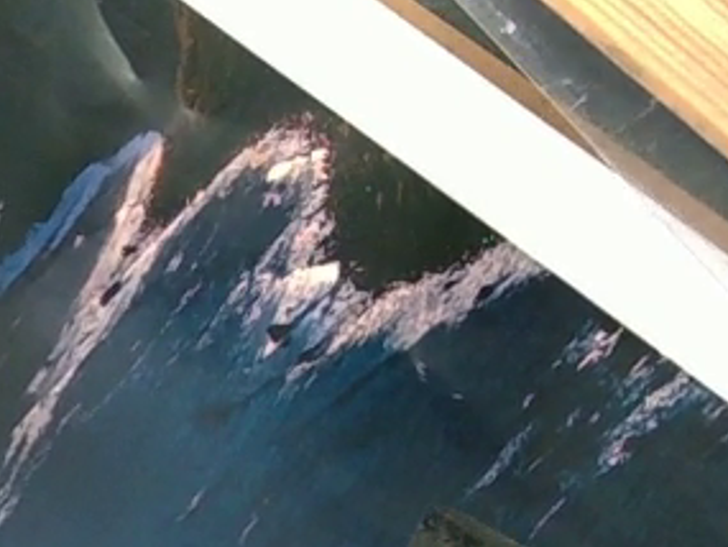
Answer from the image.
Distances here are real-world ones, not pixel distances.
Now find how far pixel (x=374, y=331) is from pixel (x=614, y=479).
4.5cm

What is the true 3D distance from pixel (x=655, y=279) to pixel (x=70, y=49)?
9.8cm

Roughly how far is pixel (x=157, y=62) from pixel (x=652, y=509) in the actual scene?
10.7cm

Find the depth of pixel (x=374, y=331).
18.7cm

